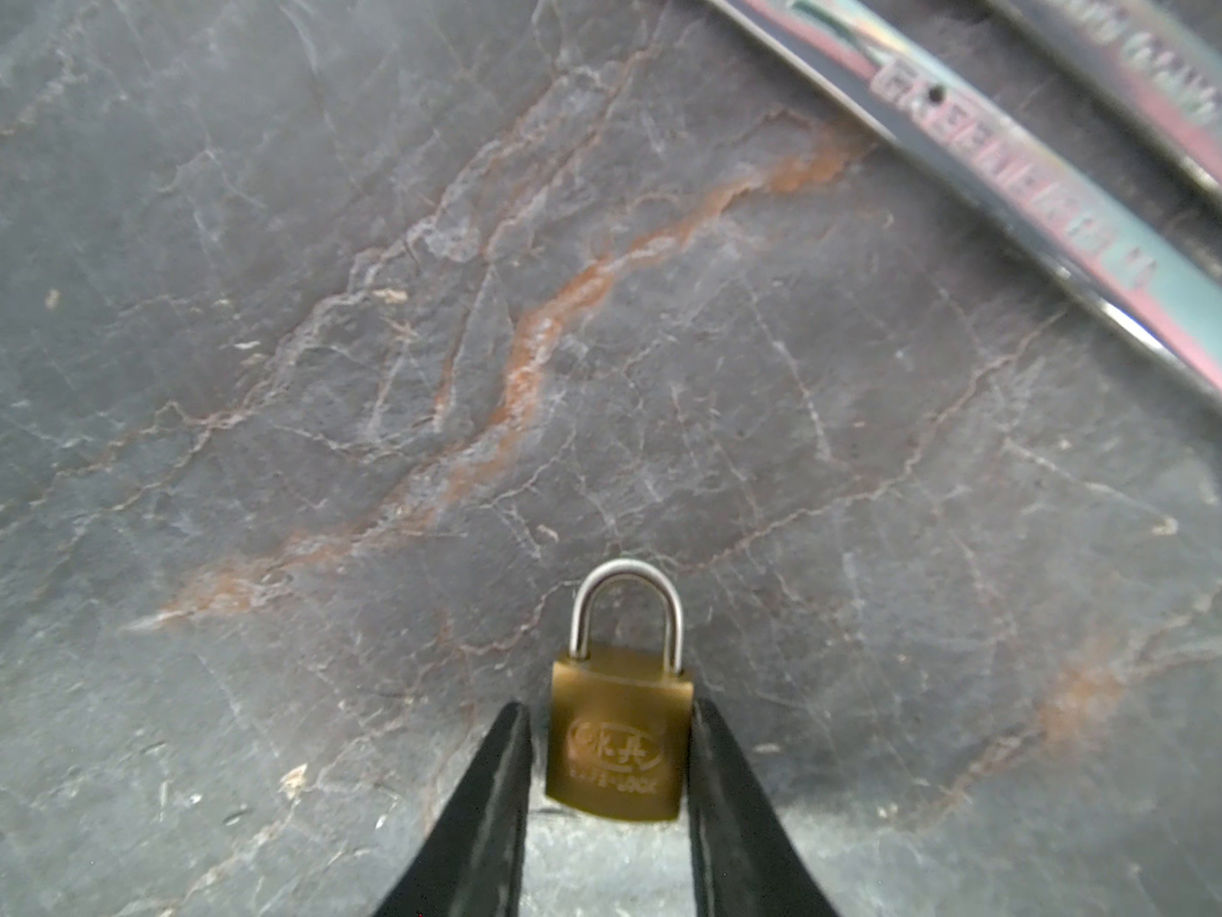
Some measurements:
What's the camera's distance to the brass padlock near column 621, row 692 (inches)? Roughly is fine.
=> 4 in
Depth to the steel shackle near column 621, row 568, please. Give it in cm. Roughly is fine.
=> 10 cm
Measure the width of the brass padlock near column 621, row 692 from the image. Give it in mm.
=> 25 mm
